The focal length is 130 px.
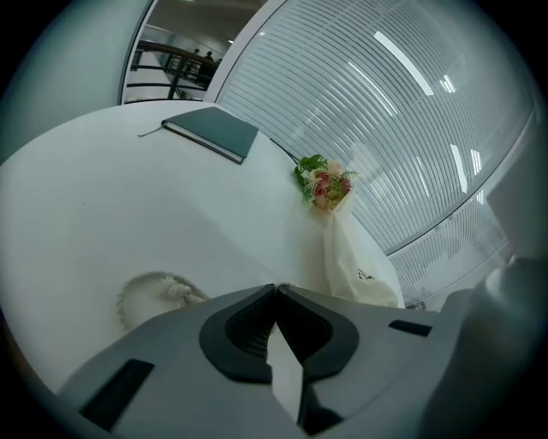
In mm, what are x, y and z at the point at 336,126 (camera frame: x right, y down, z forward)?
(202, -300, 333)

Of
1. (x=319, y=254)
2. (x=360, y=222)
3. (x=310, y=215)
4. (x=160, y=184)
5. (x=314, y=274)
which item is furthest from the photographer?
(x=360, y=222)

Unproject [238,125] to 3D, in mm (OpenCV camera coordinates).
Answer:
(-82, -227, 262)

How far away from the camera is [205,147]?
0.172 metres

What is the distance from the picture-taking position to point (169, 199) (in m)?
0.101

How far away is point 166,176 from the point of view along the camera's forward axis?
4.34 inches

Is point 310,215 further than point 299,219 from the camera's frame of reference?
Yes

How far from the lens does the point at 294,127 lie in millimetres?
368

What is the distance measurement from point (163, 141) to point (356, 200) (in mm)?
587

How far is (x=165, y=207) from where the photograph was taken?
96 mm

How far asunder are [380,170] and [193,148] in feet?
1.801

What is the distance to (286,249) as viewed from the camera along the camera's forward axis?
0.154 metres

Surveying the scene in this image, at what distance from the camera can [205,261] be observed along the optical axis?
94mm

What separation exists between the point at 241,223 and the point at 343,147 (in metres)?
0.432

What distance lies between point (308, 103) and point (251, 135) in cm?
23.7

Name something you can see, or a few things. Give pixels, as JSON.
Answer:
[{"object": "bag", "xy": [356, 264]}]

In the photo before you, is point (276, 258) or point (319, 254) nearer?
point (276, 258)

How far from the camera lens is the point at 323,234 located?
230 mm
